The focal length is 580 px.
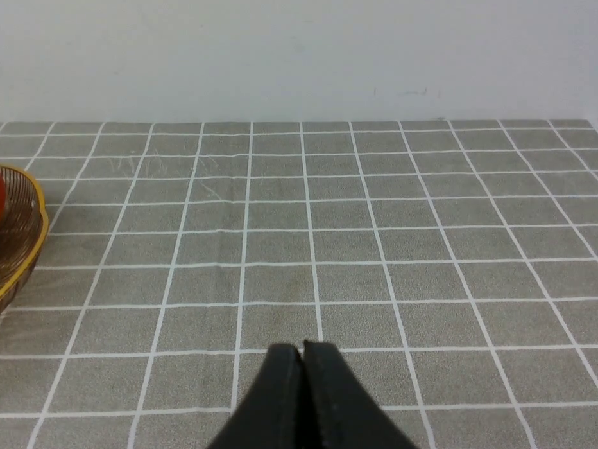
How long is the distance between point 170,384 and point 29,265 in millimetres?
126

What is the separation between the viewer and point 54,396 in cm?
32.2

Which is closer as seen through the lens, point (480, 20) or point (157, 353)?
point (157, 353)

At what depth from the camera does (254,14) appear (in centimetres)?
54.9

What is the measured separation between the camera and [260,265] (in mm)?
423

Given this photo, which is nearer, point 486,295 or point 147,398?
point 147,398

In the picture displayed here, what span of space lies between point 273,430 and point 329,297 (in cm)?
31.8

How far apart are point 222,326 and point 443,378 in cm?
13.8

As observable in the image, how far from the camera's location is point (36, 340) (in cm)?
35.7

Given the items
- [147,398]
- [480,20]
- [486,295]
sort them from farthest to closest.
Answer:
[480,20] → [486,295] → [147,398]

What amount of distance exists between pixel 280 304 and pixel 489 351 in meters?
0.135

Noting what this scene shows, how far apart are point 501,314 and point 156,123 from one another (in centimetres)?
39.8

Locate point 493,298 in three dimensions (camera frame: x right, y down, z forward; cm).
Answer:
(13.2, 5.0, 39.9)

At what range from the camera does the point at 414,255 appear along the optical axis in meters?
0.437

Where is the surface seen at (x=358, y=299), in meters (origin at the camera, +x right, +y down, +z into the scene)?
(0.040, 0.051, 0.396)

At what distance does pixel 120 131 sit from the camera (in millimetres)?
594

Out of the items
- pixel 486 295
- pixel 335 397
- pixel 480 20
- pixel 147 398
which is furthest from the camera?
pixel 480 20

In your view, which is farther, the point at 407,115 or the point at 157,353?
the point at 407,115

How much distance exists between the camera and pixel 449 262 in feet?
1.416

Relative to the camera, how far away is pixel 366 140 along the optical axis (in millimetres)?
587

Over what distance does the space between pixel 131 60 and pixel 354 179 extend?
250 millimetres

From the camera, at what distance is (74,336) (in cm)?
36.0

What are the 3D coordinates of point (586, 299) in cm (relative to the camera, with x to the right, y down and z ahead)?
(19.5, 5.1, 40.1)
